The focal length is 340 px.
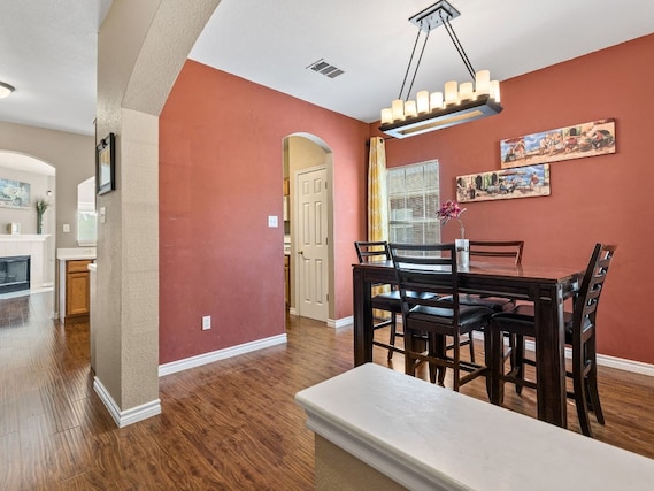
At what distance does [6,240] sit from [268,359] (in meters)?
7.11

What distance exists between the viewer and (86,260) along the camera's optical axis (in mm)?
4819

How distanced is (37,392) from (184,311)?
113cm

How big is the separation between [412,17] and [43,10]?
104 inches

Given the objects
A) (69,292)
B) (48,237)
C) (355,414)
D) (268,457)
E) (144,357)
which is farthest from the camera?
(48,237)

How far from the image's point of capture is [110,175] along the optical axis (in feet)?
7.44

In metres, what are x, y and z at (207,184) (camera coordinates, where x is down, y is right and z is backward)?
(-0.57, -1.11, -3.23)

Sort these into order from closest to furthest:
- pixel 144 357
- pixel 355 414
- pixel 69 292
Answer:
pixel 355 414
pixel 144 357
pixel 69 292

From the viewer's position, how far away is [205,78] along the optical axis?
10.5ft

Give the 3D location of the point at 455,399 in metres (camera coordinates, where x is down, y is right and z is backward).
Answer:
(0.31, 0.26, -0.68)

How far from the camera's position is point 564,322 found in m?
2.01

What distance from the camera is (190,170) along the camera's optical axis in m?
3.12

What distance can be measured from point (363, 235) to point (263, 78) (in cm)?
235

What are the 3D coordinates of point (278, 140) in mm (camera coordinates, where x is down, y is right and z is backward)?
(-1150, -528, -3788)

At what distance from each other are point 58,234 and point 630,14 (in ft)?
23.4

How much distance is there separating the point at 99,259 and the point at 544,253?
387cm

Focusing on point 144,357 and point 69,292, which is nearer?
point 144,357

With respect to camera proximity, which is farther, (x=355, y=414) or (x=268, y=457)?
(x=268, y=457)

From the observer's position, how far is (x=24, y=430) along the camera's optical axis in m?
2.07

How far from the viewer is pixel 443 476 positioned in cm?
45

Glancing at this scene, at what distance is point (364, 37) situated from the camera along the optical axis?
9.20ft

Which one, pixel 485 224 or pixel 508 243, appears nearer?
pixel 508 243

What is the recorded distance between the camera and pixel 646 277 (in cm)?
278
